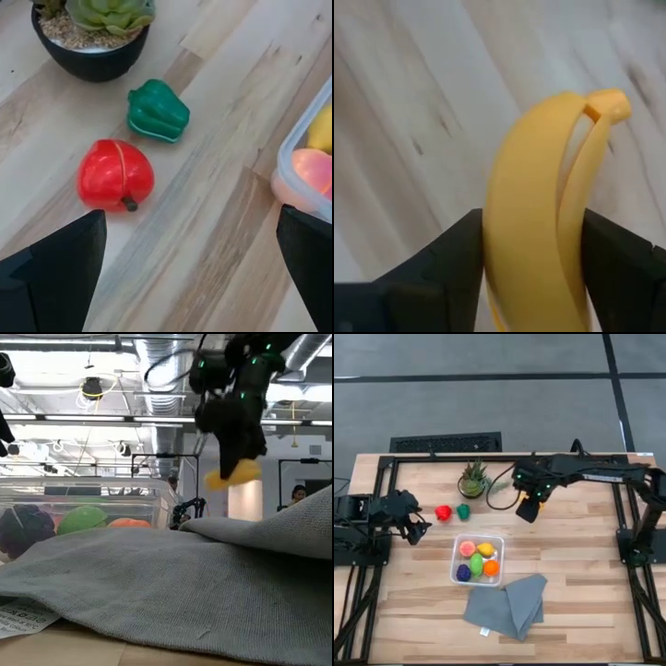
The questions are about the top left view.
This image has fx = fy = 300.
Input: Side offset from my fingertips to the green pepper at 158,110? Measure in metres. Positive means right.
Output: -0.014
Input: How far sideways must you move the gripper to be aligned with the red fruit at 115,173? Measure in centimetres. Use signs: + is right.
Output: -4.4
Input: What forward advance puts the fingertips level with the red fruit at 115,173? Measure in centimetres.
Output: 10.5
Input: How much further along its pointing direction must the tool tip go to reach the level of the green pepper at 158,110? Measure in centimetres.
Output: 15.6
